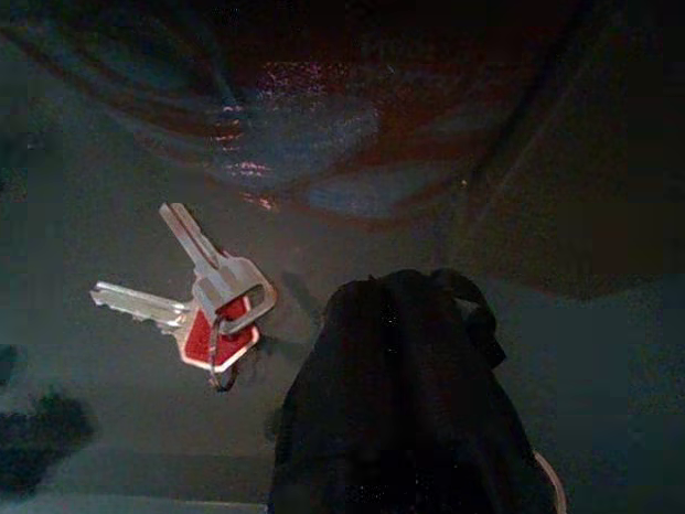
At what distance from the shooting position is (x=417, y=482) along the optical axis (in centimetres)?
5.8

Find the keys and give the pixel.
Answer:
(207, 304)

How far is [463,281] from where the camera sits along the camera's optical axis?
90mm

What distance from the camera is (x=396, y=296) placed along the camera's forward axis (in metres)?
0.086

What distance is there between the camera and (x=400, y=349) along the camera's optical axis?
0.235 feet

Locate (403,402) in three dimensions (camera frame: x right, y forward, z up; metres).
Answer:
(0.009, 0.063, -0.020)

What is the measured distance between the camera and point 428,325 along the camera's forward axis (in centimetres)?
7.4

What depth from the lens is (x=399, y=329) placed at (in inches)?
2.99

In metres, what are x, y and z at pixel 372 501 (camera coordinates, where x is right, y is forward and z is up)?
(0.004, 0.053, -0.029)

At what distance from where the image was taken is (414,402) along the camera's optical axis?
0.205 feet

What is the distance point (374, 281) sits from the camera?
0.302 feet
